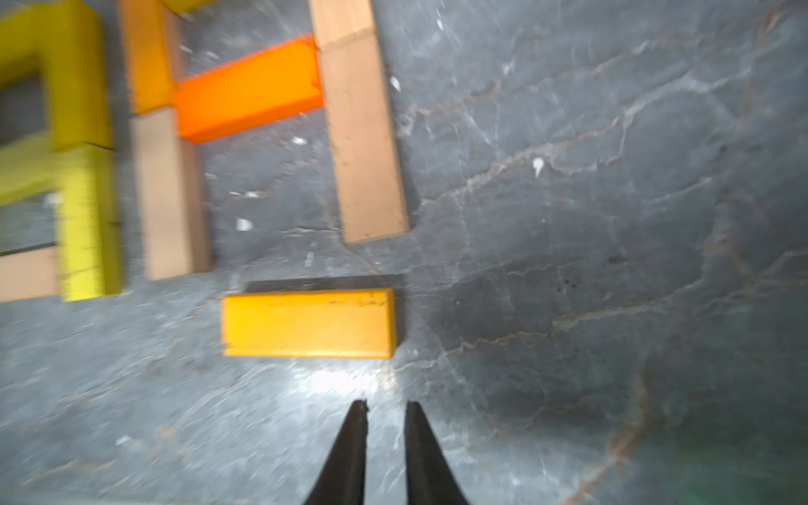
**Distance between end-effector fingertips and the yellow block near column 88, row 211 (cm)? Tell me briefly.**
That's about 21.7 cm.

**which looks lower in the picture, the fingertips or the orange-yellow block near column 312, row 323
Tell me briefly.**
In the picture, the fingertips appear lower than the orange-yellow block near column 312, row 323.

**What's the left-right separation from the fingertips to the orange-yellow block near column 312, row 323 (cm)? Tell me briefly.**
3.9 cm left, roughly.

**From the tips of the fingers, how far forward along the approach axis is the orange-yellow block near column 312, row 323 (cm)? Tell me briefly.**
4.7 cm ahead.

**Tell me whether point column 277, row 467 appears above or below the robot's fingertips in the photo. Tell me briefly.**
In the photo, point column 277, row 467 is below the robot's fingertips.

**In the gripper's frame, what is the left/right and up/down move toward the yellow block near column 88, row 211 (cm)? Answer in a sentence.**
It's 18.8 cm left and 3.1 cm up in the gripper's frame.

